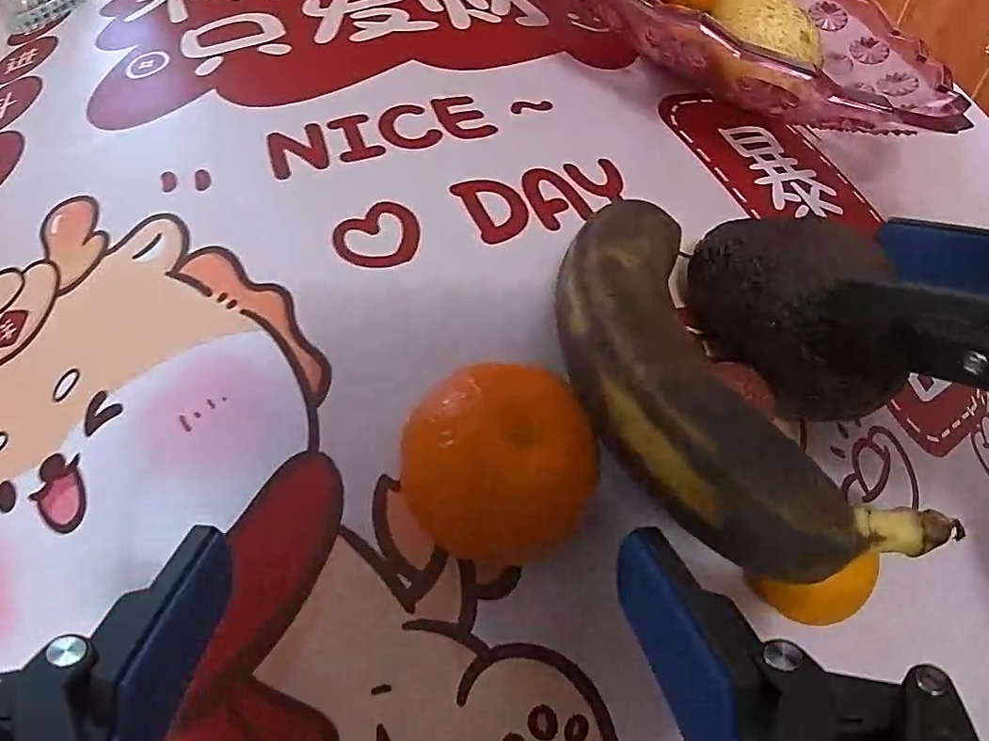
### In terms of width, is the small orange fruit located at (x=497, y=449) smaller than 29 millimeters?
No

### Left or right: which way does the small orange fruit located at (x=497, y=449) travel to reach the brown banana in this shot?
right

